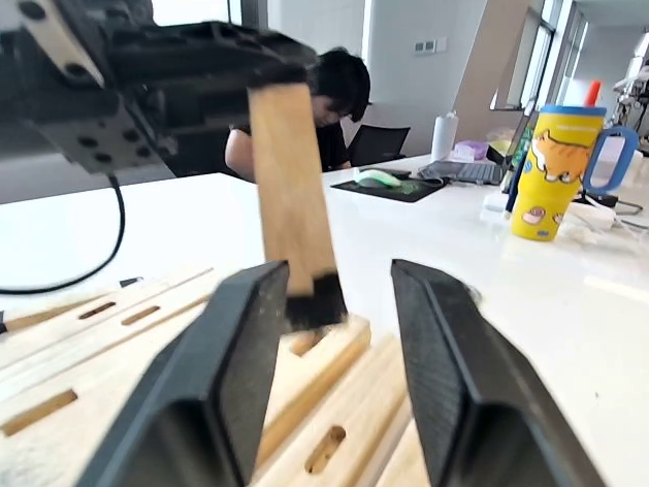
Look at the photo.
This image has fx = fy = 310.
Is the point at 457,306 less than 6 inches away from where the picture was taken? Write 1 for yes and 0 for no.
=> 1
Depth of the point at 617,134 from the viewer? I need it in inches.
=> I'd say 17.7 inches.
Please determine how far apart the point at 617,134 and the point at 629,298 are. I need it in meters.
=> Estimated: 0.260 meters.
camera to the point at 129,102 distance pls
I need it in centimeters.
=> Approximately 13.0 centimeters.
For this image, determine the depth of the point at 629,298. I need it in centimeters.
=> Somewhere near 34.0 centimeters.
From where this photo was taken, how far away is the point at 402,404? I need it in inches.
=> The camera is 7.4 inches from the point at 402,404.
